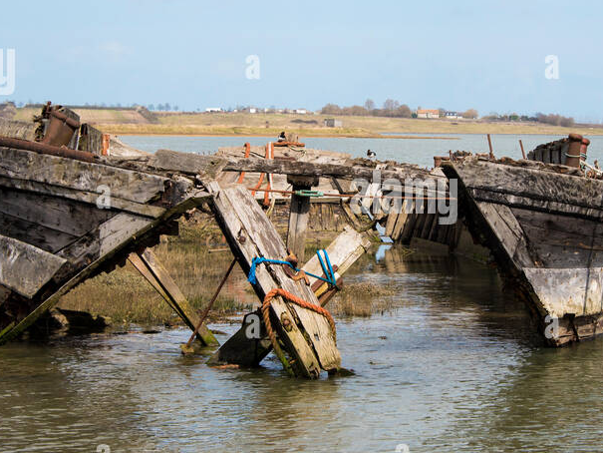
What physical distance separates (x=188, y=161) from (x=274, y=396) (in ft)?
12.0

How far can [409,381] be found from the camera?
663 inches

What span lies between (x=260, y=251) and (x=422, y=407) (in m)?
3.07

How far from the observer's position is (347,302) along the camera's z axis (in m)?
24.4

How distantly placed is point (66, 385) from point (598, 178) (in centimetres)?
961

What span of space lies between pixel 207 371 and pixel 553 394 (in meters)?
5.21

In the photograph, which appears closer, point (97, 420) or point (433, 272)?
point (97, 420)

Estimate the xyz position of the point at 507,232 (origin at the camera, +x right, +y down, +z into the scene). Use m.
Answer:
(3.41, 0.11, 18.55)

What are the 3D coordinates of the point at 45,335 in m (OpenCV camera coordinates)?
(-4.43, 1.90, 20.14)

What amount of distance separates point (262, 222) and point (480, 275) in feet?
52.9

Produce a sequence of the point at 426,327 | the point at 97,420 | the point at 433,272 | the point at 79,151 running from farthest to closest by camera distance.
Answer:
the point at 433,272 → the point at 426,327 → the point at 79,151 → the point at 97,420

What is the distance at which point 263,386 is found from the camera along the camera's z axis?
16.2 m

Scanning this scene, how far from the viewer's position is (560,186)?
18.9 meters

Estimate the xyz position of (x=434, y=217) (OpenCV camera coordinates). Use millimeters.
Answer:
(4138, -296, 35185)

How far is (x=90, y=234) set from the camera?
17.2 meters

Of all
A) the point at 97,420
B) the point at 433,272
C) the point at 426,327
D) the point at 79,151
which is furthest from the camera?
the point at 433,272

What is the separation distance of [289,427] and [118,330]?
7928mm

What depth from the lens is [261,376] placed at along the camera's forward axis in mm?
16870

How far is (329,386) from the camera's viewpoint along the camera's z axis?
52.9ft

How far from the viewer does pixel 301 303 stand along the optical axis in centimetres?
1563

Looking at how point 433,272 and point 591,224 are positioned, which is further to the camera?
point 433,272

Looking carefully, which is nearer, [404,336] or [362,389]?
[362,389]

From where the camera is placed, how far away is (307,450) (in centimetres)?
1295
